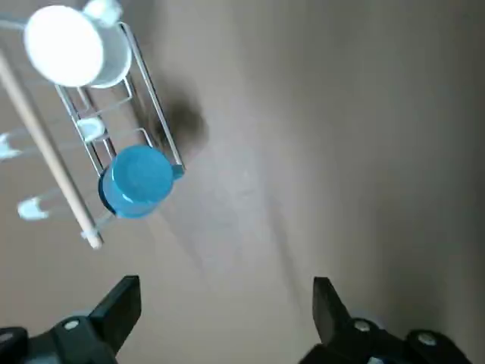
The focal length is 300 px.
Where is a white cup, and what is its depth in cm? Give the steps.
Location: (78, 48)
Endpoints: (27, 53), (127, 40)
Apparent size = √((127 − 27)² + (53 − 40)²) = 101 px
Physical size ≈ 9.3 cm
Distance = focal length × physical size ÷ apparent size = 300 × 9.3 ÷ 101 = 27.6 cm
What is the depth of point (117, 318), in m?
0.116
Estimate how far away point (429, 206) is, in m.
0.452
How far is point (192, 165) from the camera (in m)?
0.455
